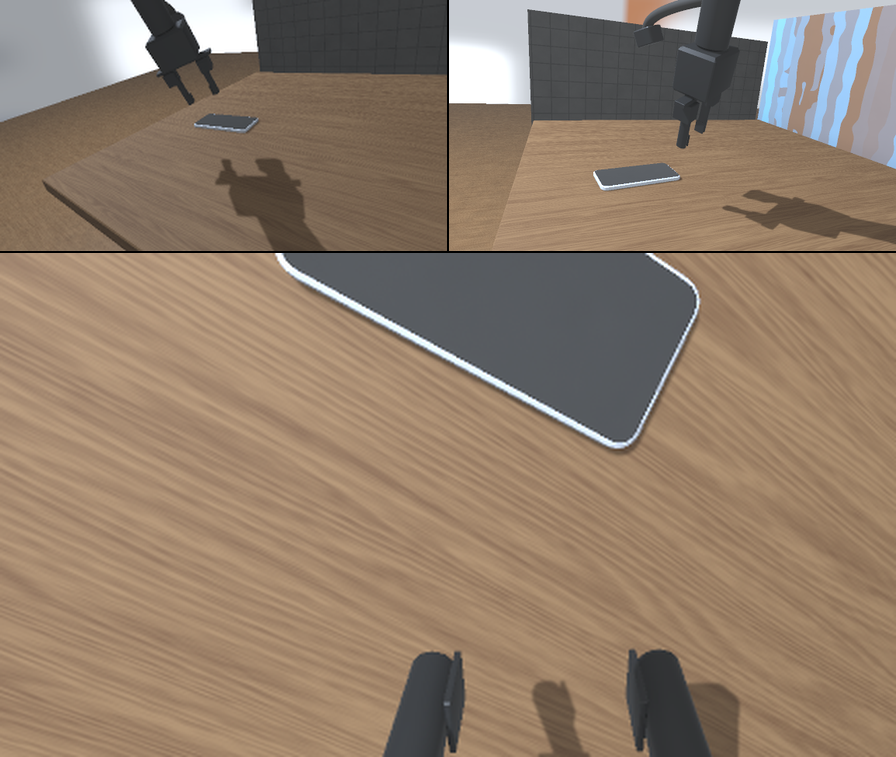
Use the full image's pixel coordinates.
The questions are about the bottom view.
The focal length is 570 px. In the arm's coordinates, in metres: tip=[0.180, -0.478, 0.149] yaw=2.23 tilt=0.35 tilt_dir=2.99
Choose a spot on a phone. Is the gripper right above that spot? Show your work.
Phone: pixel (479, 260)
Going straight down, the gripper lands at: (479, 571)
Error right in the picture ≈ 0.005 m
Error up in the picture ≈ 0.120 m
Picture right, in the arm's axes = (cos(yaw), sin(yaw)) = (cos(2.23), sin(2.23)) = (-0.612, 0.790)
Picture up, in the arm's axes = (-sin(yaw), cos(yaw)) = (-0.790, -0.612)
Move = error right * picture right + error up * picture up = 0.005 * (-0.612, 0.790) + 0.120 * (-0.790, -0.612) = (-0.098, -0.069) m
New position = tip + move = (0.180, -0.478) + (-0.098, -0.069) = (0.082, -0.547) m
Length of the move = sqrt((-0.098)^2 + (-0.069)^2) = 0.120 m
Lined up (within 0.02 m)? 0.120 >= 0.02, so no
